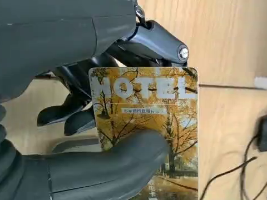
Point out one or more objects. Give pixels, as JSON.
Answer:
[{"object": "card", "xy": [153, 111]}]

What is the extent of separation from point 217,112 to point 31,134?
0.691 ft

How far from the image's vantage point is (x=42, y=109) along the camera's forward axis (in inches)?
7.37

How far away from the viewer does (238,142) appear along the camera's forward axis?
1.110 feet

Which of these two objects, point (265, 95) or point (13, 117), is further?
point (265, 95)

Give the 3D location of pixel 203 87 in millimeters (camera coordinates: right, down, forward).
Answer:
(82, -14, 271)

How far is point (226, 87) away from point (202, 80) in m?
0.048

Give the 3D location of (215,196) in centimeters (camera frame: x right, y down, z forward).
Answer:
(11.9, 13.9, 33.2)

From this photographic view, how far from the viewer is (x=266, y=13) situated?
1.010 ft

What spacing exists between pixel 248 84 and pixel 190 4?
0.513ft

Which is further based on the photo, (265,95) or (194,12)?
(265,95)

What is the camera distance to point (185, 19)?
23.4cm

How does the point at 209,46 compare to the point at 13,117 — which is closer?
the point at 13,117

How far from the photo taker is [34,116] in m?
0.185

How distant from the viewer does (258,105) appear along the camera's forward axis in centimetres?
34.6

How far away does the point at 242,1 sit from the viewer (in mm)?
275

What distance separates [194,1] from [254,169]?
301 mm

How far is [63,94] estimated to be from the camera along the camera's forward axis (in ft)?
0.632
